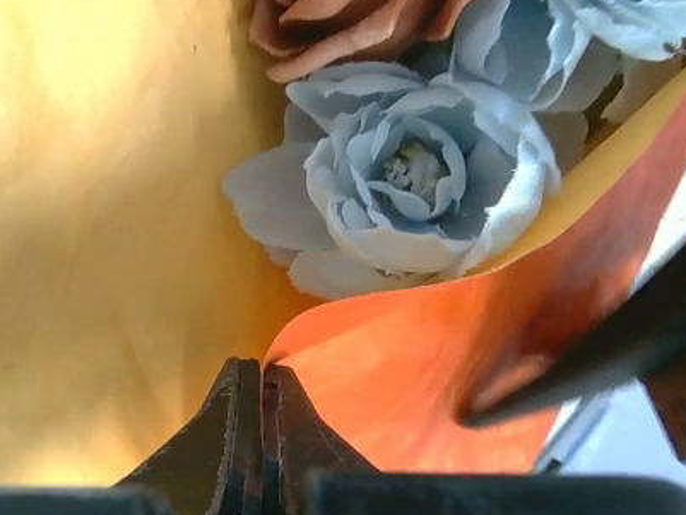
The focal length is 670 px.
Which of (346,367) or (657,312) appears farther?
(657,312)

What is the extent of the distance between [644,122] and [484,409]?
5.26 inches

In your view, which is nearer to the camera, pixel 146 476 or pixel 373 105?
pixel 146 476

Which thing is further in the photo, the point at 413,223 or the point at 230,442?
the point at 413,223

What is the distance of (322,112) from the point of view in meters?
0.16

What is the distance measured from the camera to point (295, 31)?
155 mm

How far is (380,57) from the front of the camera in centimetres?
16.5

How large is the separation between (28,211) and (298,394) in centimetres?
5.7

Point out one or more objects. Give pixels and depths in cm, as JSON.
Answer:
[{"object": "flowers", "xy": [406, 173], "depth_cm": 16.8}, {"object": "orange paper", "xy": [33, 219], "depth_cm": 11.4}]

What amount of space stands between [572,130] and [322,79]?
8.4 cm

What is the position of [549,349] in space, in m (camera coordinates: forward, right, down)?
(0.276, 0.082, 0.037)

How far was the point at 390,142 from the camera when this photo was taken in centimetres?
16.5

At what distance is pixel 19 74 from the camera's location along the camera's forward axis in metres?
0.10

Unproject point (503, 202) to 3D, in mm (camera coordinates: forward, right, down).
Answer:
(167, 38, -13)

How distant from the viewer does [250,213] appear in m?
0.16

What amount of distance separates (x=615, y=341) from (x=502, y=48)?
12.1 centimetres

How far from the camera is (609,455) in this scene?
2.897ft

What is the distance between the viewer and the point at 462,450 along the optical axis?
0.30m
